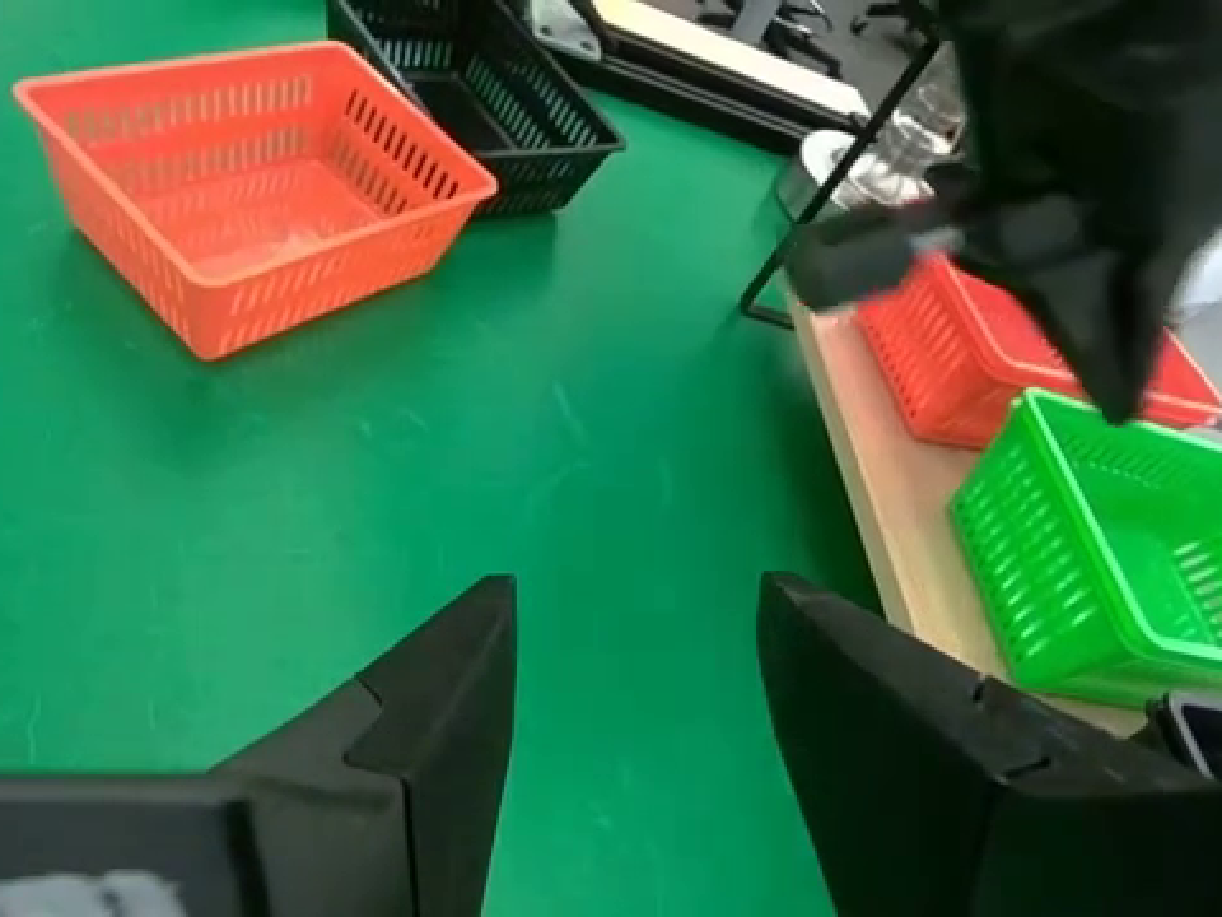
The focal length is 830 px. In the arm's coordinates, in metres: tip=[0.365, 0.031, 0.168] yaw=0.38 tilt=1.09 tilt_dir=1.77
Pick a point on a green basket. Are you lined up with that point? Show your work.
Green basket: at (1167, 576)
Going straight down, the gripper lands at: (394, 898)
Gap right in the image: about 0.330 m
Gap up in the image: about 0.147 m
Image right, in the arm's axes = (cos(yaw), sin(yaw)) = (cos(0.38), sin(0.38)) = (0.929, 0.371)
Image up, in the arm's axes = (-sin(yaw), cos(yaw)) = (-0.371, 0.929)
Move = gap right * image right + gap up * image up = 0.330 * (0.929, 0.371) + 0.147 * (-0.371, 0.929) = (0.252, 0.259) m
Goal = tip + move = (0.365, 0.031) + (0.252, 0.259) = (0.617, 0.290) m
Distance to move = sqrt(0.252^2 + 0.259^2) = 0.361 m
Lined up (within 0.02 m)? 0.361 >= 0.02, so no
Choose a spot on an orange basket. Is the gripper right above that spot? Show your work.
Orange basket: at (266, 187)
Going straight down, the gripper lands at: (394, 898)
Gap right in the image: about -0.099 m
Gap up in the image: about 0.291 m
Image right, in the arm's axes = (cos(yaw), sin(yaw)) = (cos(0.38), sin(0.38)) = (0.929, 0.371)
Image up, in the arm's axes = (-sin(yaw), cos(yaw)) = (-0.371, 0.929)
Move = gap right * image right + gap up * image up = -0.099 * (0.929, 0.371) + 0.291 * (-0.371, 0.929) = (-0.200, 0.234) m
Goal = tip + move = (0.365, 0.031) + (-0.200, 0.234) = (0.165, 0.265) m
Distance to move = sqrt((-0.200)^2 + 0.234^2) = 0.308 m
Lined up (within 0.02 m)? 0.308 >= 0.02, so no
